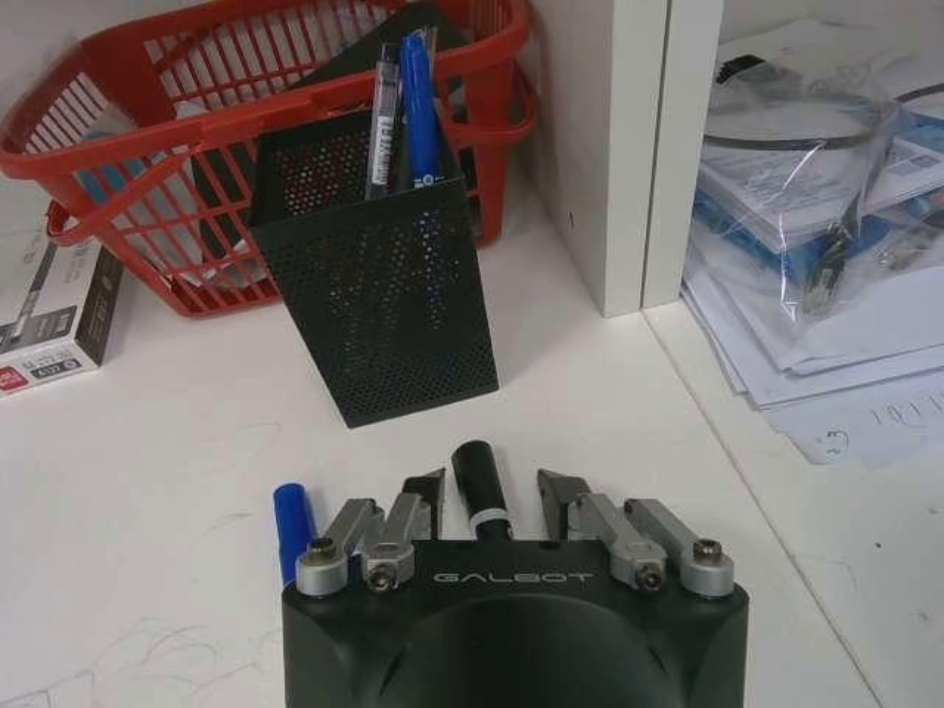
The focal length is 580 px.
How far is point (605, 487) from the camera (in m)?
0.22
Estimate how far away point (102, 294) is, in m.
0.34
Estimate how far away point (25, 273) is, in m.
0.35
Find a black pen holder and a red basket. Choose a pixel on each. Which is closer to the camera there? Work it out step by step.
Black pen holder: at (378, 280), depth: about 20.7 cm
Red basket: at (227, 58), depth: about 37.2 cm
Compare the depths: 20.7 < 37.2
Closer to the camera: black pen holder
